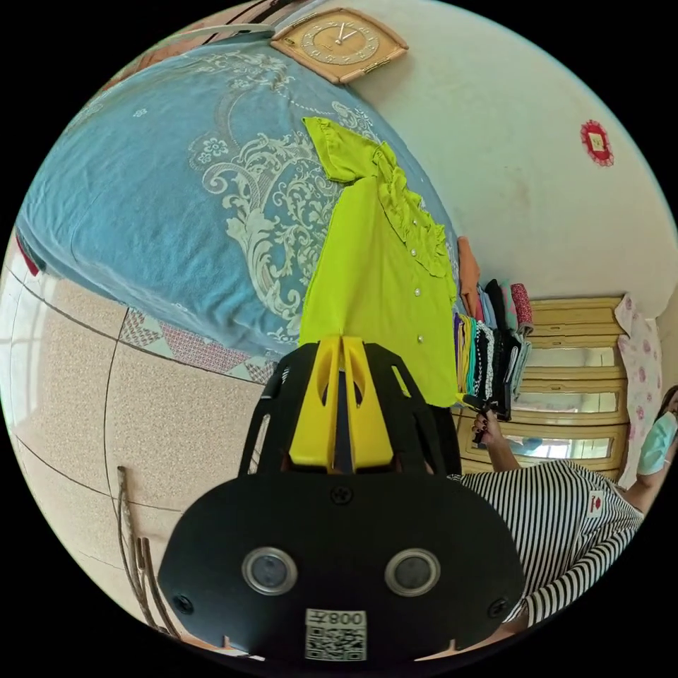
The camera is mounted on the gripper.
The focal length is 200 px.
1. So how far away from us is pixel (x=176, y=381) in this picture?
47.1 cm.
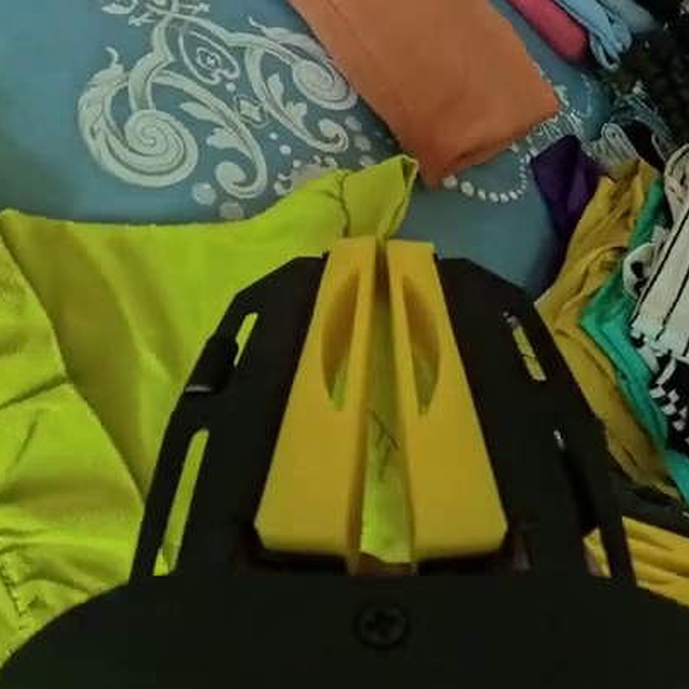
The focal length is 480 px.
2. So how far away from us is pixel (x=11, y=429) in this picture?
18.6 cm.
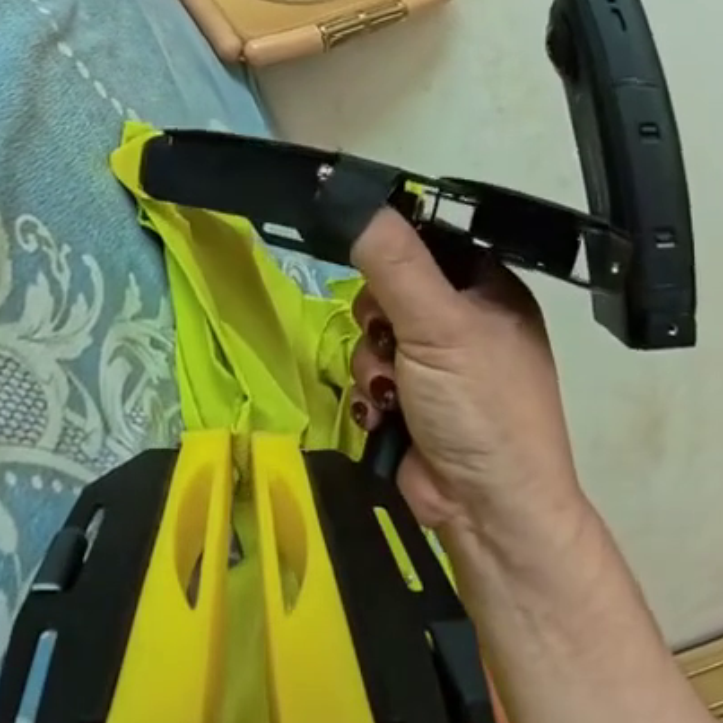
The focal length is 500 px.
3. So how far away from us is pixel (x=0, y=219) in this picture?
13.3 cm.
